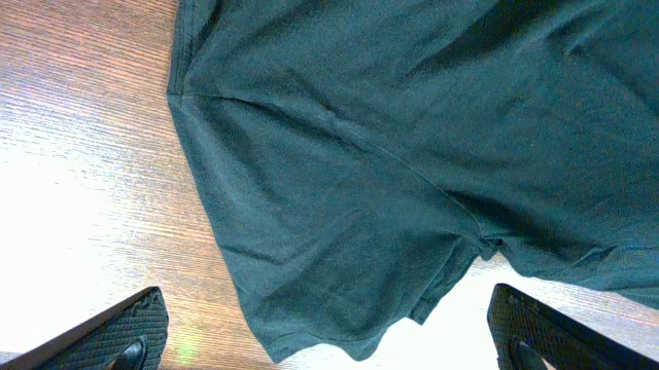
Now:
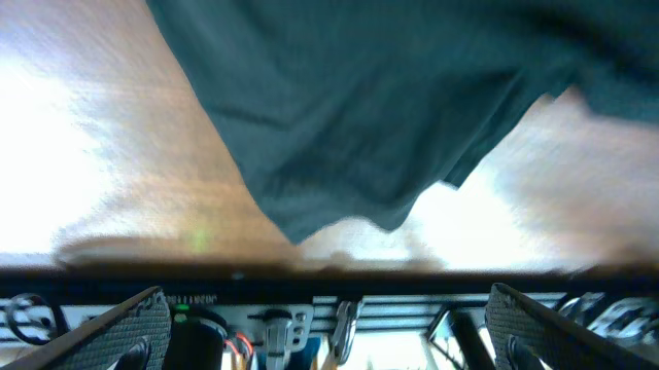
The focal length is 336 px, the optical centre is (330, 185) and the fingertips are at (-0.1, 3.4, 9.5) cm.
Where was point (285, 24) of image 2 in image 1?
[289, 195]
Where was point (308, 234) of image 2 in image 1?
[288, 355]
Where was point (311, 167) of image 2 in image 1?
[296, 296]
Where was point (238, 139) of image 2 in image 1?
[241, 269]
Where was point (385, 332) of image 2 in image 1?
out of view
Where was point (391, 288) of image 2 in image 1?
out of view
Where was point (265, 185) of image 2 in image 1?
[257, 308]
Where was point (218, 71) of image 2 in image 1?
[235, 221]
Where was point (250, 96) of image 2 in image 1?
[256, 239]
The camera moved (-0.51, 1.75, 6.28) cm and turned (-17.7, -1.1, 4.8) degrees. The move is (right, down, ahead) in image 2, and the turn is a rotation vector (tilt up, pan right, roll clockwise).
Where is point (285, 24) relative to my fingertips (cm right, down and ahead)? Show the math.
Match in image 1: (289, 195)
Lens distortion: small
With the camera's turn undone = (289, 195) rotated by (17.7, 1.1, -4.8) degrees = (291, 92)
Parallax in y = 92 − 24 = 68 px
Pixels from centre = 92 − 185 = -93 px
Depth = (focal length × move down − pixels from centre × move ahead) / parallax = (336 × 1.75 − (-93) × 6.28) / 68 = (588 − (-584.04)) / 68 = 1172.04 / 68 = 17.2 cm
Right of the camera ≈ -2.3 cm
Down from the camera ≈ -8.4 cm
Offset = (right, down, depth) − fingertips = (-2.3, -8.4, 17.2) − (-0.1, 3.4, 9.5) = (-2.2, -11.8, 7.7) cm
Between the fingers? no
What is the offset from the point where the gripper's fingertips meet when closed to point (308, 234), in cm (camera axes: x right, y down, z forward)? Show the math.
Match in image 1: (288, 355)
Lens distortion: small
With the camera's turn undone = (288, 355) rotated by (17.7, 1.1, -4.8) degrees = (307, 241)
Parallax in y = 241 − 234 = 7 px, too small to triangulate
Depth by eye ≈ 25.2 cm
Right of the camera = (x − centre x) × depth / focal length = (308 − 330) × 25.2 / 336 = -1.6 cm
Down from the camera = (y − centre y) × depth / focal length = (234 − 185) × 25.2 / 336 = 3.7 cm
Offset = (right, down, depth) − fingertips = (-1.6, 3.7, 25.2) − (-0.1, 3.4, 9.5) = (-1.5, 0.3, 15.7) cm
Between the fingers? no
